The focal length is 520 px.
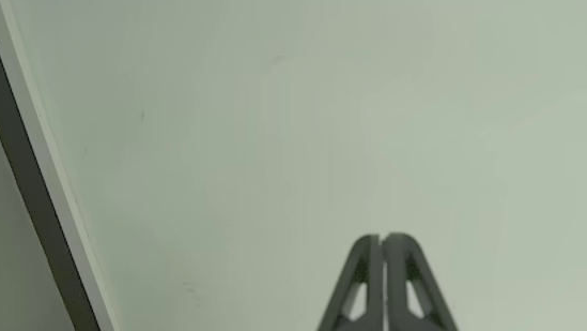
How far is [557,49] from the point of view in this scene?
1.881ft

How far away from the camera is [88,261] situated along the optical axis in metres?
0.82

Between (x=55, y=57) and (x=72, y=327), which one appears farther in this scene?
(x=72, y=327)

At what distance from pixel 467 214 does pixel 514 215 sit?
0.211 ft

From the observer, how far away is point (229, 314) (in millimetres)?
839

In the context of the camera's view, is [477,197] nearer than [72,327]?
Yes

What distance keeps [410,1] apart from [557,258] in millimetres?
416

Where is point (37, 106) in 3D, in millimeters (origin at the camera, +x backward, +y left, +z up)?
(-717, 320, 73)

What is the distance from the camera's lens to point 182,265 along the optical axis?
0.81 m

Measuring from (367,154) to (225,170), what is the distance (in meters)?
0.19

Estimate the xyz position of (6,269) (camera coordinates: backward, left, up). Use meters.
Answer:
(-0.762, 0.390, -0.144)

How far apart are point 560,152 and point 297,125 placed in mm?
337

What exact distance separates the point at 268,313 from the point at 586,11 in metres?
0.61

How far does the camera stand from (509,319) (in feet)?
2.48

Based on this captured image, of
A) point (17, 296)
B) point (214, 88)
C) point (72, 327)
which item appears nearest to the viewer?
point (214, 88)

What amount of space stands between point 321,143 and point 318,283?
9.16 inches

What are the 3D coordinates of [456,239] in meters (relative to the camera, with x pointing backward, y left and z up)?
(-0.709, -0.230, -0.104)

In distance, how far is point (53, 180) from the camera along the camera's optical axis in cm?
75.8

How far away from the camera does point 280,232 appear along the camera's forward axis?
752mm

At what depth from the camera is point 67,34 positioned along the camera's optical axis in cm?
66.9

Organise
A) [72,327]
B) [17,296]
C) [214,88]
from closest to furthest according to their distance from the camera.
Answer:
[214,88], [17,296], [72,327]

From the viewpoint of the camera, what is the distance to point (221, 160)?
71.3 centimetres
